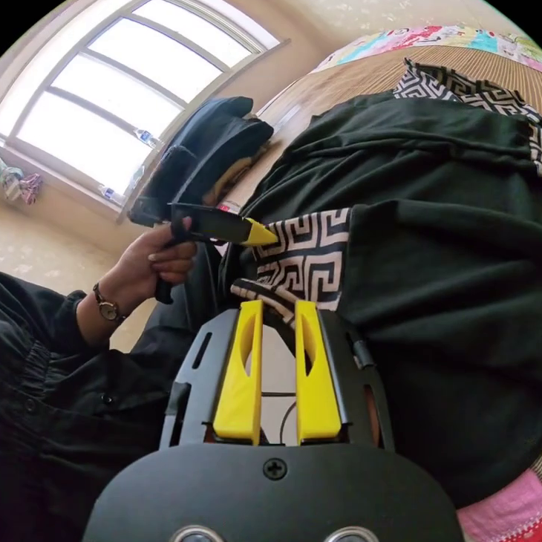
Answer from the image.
(1) Need depth of the surface at [287, 478] from the camera.
Solution: Its depth is about 1.3 inches.
(2) Between the surface at [130, 151] and the surface at [323, 471], how far is it?
Solution: I'd say 89.0 inches.
(3) How far is the surface at [287, 478] to the surface at [379, 181]?
Solution: approx 10.9 inches
(4) Which is the more distant of the surface at [130, 151] and the surface at [323, 471]?
Solution: The surface at [130, 151] is deeper.
(5) For this image, determine the depth of the surface at [379, 181].
Solution: Maybe 8.8 inches.
(6) Depth to the surface at [446, 320], please.
Solution: It's about 4.5 inches away.
